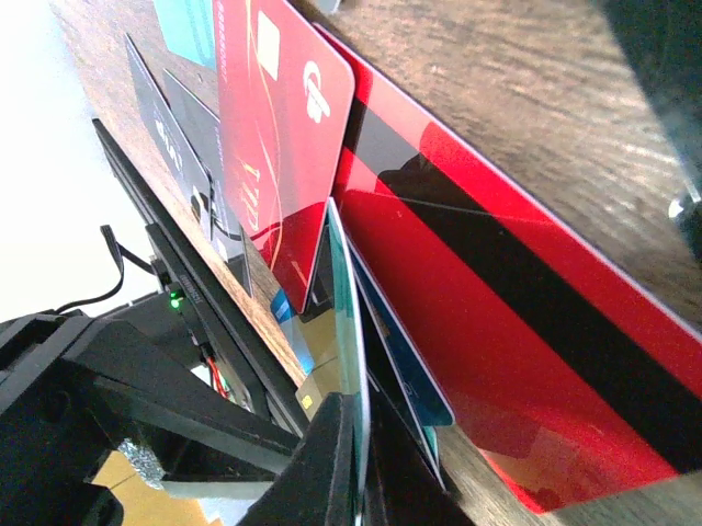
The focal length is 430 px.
What depth would a depth sensor at the camera report for the spot at pixel [459, 332]?
7.6 cm

What depth would a depth sensor at the camera report for the spot at pixel [162, 283]?
37.4 cm

What depth would a depth sensor at the camera report for the spot at pixel [154, 78]?
17.9 cm

What depth would a depth sensor at the camera report for the spot at pixel [473, 202]?
6.1 cm

What depth would a depth sensor at the camera report for the spot at pixel [245, 327]?
25.3 cm

